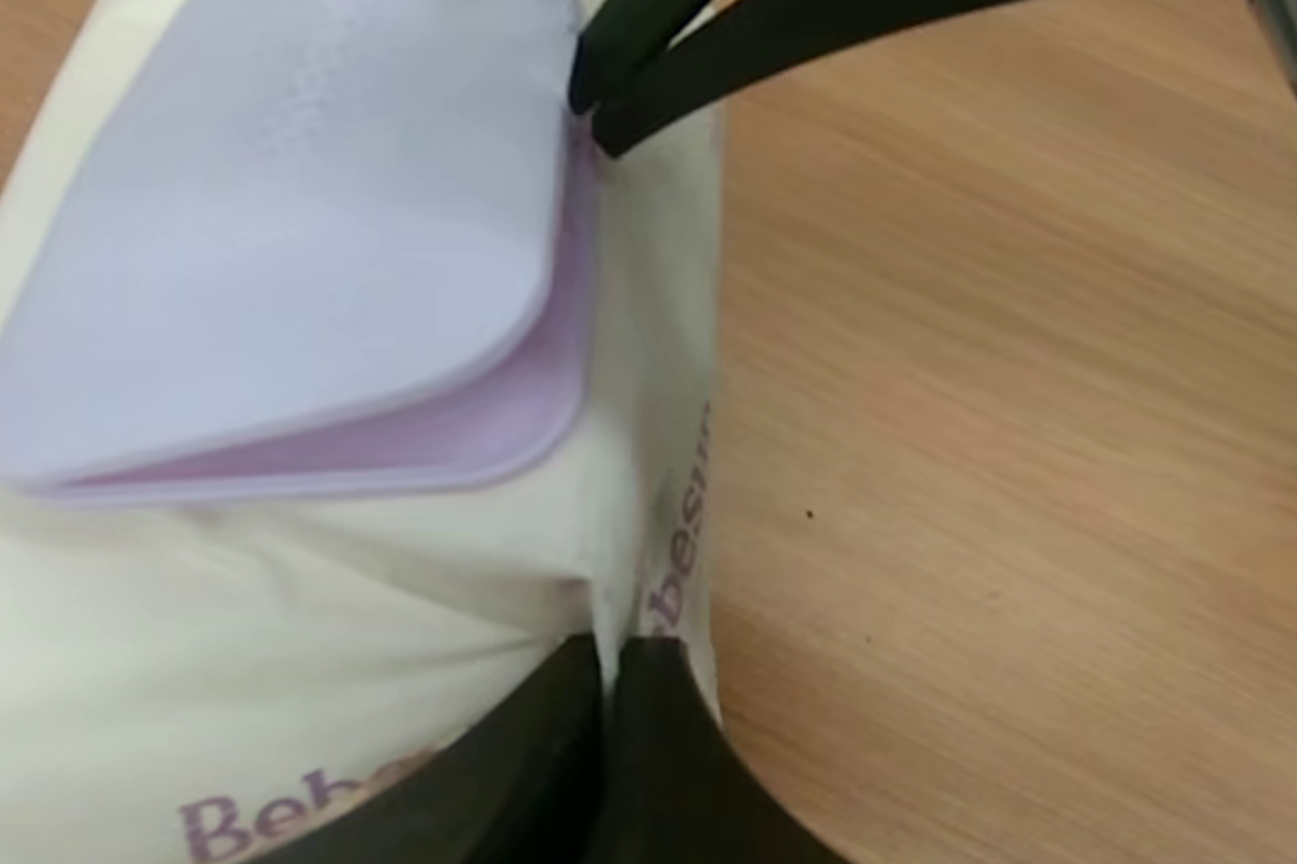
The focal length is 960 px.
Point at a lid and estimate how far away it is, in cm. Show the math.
Pixel: (294, 211)
Endpoints: (62, 201), (591, 185)
Span in the image = sqrt((591 - 62)^2 + (201 - 185)^2) = 529 px
Actual span ≈ 6.6 cm
Distance = focal length * actual span / span in the image = 960 * 6.6 / 529 = 12.0 cm
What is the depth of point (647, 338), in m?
0.133
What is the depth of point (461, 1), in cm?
13.4
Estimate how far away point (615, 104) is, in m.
0.126
